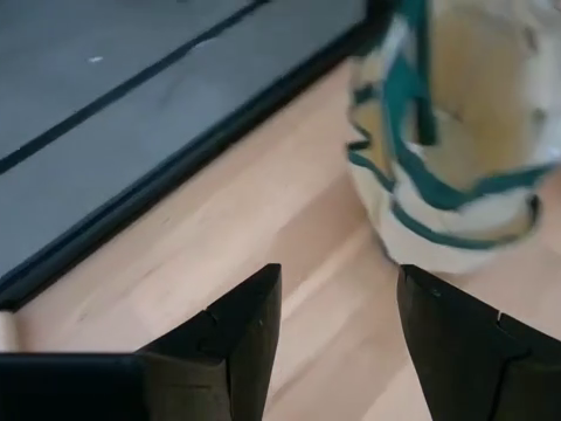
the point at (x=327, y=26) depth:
1.83 m.
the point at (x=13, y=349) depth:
0.28 m.
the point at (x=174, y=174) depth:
0.34 m.
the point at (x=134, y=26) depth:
1.93 m.
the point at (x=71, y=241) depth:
0.31 m.
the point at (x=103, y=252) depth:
0.32 m.
